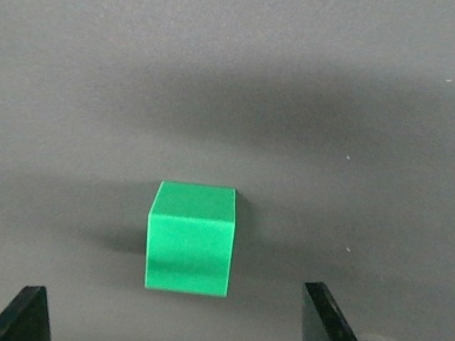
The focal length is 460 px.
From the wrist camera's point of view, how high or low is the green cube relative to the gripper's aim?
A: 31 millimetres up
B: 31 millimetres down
A: 31 millimetres up
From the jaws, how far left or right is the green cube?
5 millimetres right
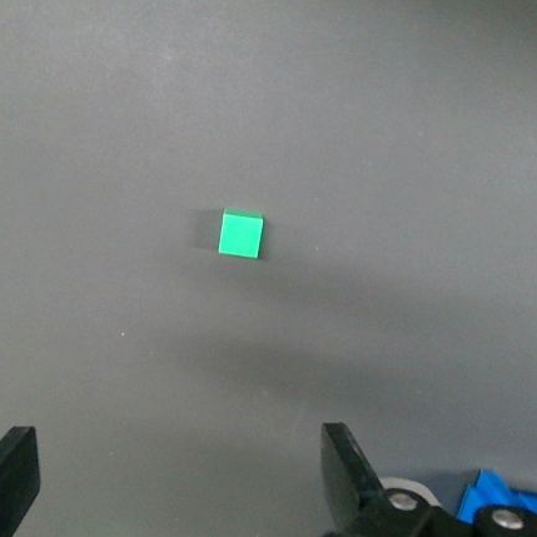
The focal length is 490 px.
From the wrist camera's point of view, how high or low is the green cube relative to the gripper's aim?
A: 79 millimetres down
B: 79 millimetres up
B: 79 millimetres up
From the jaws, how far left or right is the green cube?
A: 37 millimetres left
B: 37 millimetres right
B: 37 millimetres right
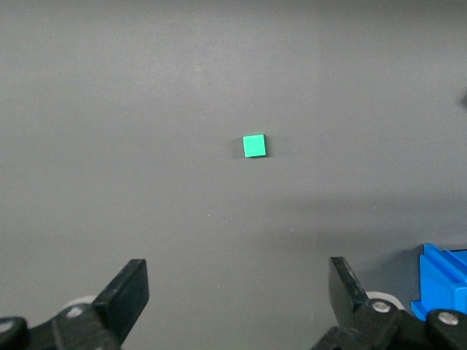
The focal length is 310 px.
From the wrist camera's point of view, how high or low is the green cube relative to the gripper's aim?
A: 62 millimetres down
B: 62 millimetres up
B: 62 millimetres up
